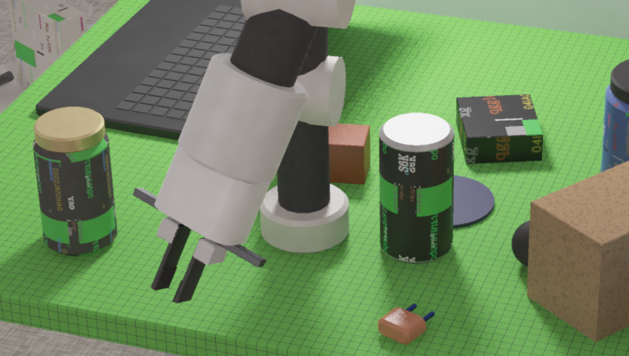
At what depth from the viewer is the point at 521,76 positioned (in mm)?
1958

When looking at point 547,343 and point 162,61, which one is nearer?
point 547,343

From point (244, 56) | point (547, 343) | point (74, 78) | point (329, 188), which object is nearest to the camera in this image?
point (244, 56)

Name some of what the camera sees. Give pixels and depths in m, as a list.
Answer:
- plug (403, 324): 1.537 m
- jar (74, 181): 1.627 m

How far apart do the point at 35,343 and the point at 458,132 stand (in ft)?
3.78

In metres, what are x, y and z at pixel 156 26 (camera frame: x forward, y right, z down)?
(2.061, -0.177, -0.170)

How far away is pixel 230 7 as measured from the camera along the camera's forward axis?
6.881ft

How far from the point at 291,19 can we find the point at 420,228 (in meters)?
0.43

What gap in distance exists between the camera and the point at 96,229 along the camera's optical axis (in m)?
1.66

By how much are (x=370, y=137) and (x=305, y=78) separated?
27.1 cm

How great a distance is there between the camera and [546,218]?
153.9 cm

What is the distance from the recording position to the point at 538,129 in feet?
5.89

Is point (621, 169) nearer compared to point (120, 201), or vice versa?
point (621, 169)

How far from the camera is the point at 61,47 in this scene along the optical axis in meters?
3.37

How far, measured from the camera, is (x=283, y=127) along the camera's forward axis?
126.1 cm

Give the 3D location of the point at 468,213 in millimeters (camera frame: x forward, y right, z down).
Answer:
(1712, 143, 33)

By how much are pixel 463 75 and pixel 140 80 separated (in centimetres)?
34.3

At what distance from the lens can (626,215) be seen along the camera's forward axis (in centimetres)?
152.6
